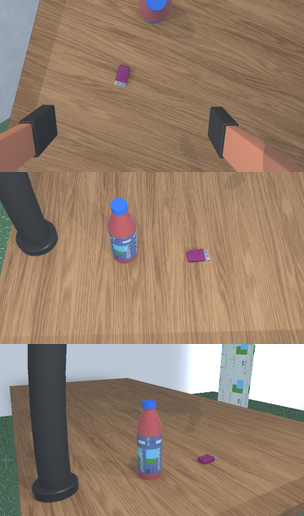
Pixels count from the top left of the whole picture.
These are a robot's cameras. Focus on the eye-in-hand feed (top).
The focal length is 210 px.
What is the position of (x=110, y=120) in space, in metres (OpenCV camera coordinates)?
(-0.105, 0.087, 0.528)

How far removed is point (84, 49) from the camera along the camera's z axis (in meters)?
0.482

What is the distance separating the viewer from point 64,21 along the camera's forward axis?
1.529ft

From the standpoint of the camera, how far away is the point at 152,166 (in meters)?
0.563

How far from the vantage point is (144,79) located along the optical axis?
1.647ft

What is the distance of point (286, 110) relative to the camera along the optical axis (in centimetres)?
52.6

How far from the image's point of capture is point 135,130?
535 millimetres

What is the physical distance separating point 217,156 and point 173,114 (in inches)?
6.66

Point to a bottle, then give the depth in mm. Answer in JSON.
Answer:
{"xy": [155, 7], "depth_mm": 299}

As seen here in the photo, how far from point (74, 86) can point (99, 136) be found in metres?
0.143

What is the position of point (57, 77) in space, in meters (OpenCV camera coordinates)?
(-0.223, -0.019, 0.499)

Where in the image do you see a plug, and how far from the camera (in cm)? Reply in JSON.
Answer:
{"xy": [122, 75], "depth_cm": 48.7}

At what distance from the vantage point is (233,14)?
46.6 centimetres

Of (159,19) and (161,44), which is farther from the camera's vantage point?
(161,44)

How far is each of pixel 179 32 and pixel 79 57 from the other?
0.237 metres

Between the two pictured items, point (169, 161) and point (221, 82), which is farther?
point (169, 161)

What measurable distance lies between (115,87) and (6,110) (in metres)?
0.848

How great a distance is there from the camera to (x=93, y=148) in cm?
54.7

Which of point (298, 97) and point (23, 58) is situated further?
point (23, 58)
